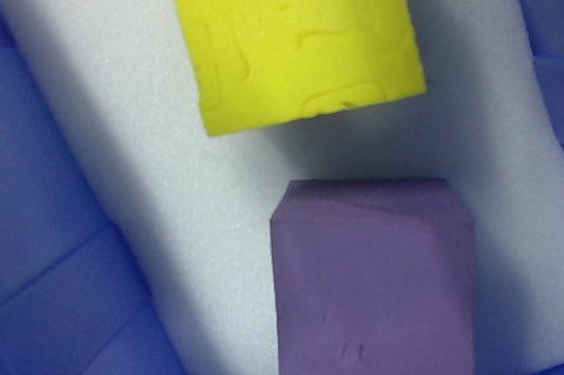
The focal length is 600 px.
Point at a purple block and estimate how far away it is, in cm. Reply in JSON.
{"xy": [373, 257], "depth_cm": 16.6}
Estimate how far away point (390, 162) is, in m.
0.22
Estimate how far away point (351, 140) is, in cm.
21.8
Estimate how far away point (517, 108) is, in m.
0.21
